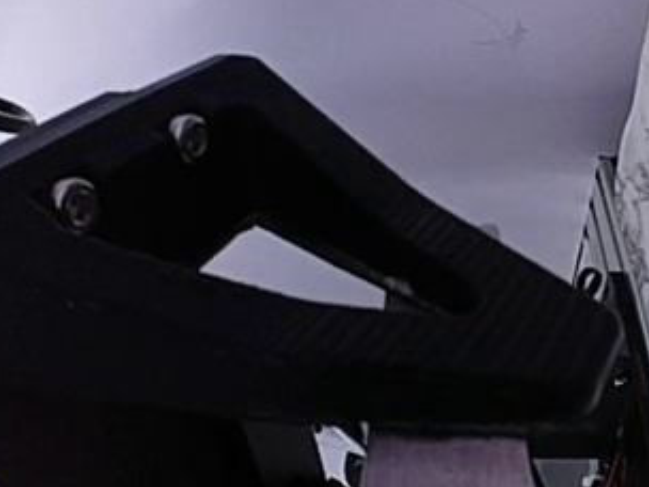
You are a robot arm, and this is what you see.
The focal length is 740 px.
true distance the spot at [440, 419] to the spot at [532, 280] - 0.9 inches.
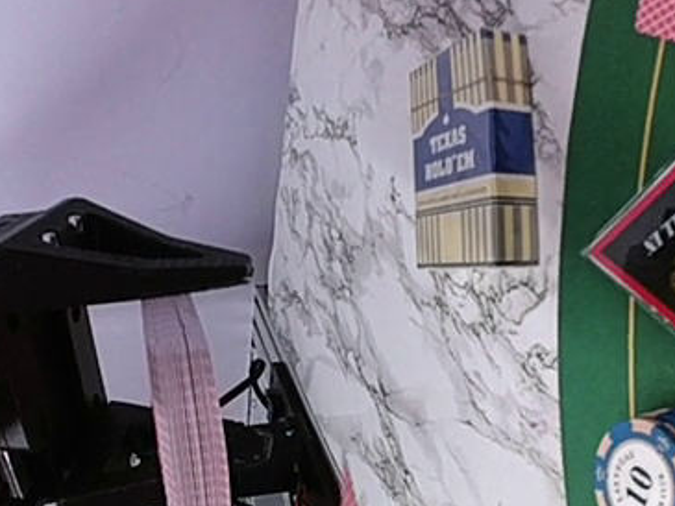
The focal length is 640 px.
true distance the spot at [24, 26] to the spot at [448, 23] - 16.1 inches.
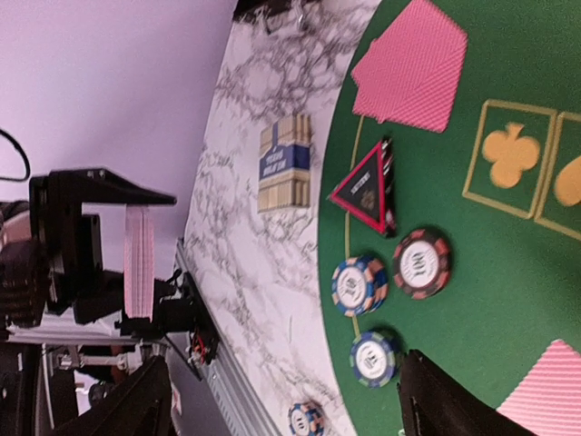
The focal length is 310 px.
true distance the spot at [274, 140] to the spot at [164, 348] - 29.3 inches.
